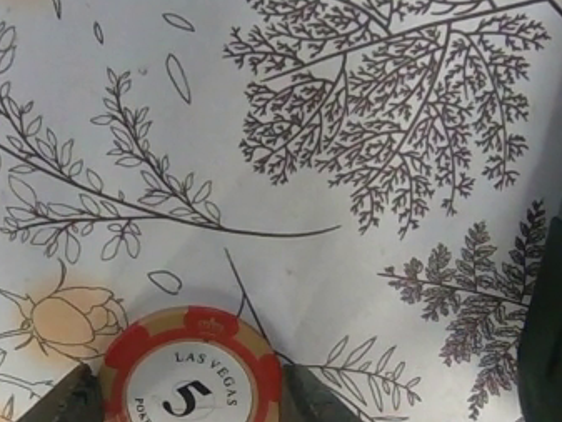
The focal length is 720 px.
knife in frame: No.
